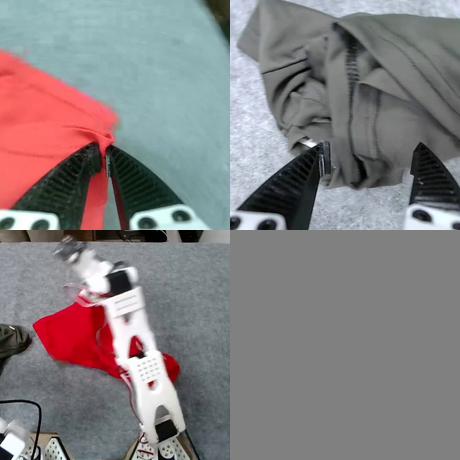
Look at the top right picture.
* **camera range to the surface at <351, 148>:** 138 millimetres
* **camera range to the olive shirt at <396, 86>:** 123 millimetres
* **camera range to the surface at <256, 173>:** 177 millimetres
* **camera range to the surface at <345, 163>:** 142 millimetres
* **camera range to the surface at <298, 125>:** 141 millimetres
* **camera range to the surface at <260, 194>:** 87 millimetres
